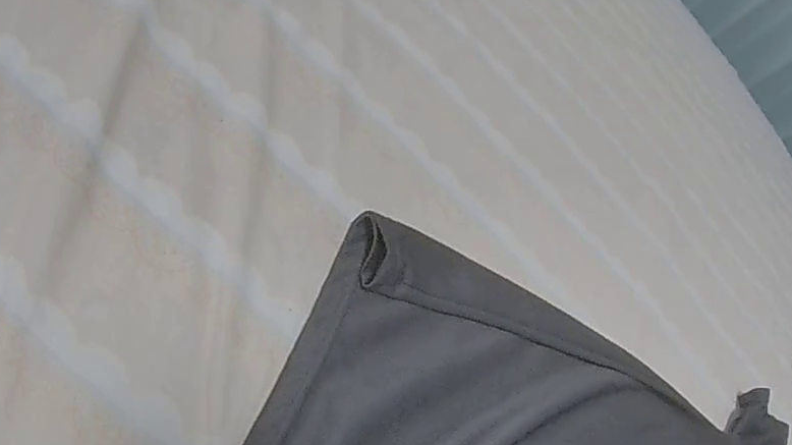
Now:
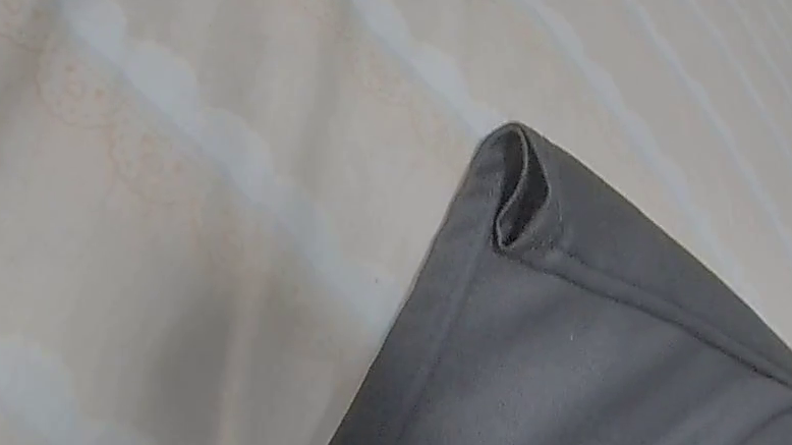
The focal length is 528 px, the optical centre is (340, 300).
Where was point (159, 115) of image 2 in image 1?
[161, 222]
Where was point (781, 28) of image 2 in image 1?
[620, 98]
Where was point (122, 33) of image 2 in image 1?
[136, 175]
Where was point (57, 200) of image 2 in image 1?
[110, 271]
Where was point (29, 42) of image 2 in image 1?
[84, 181]
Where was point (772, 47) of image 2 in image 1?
[607, 117]
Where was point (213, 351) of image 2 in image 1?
[200, 350]
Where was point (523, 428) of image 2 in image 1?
[385, 390]
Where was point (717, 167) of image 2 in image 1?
[541, 220]
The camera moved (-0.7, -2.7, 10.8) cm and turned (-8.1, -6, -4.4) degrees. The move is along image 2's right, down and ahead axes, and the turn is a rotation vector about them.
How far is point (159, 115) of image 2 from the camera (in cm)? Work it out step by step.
In image 1: (161, 222)
Lens distortion: too large to triangulate
Depth ≈ 12.9 cm
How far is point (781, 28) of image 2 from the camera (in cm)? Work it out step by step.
In image 1: (620, 98)
Lens distortion: too large to triangulate
Depth ≈ 35.6 cm
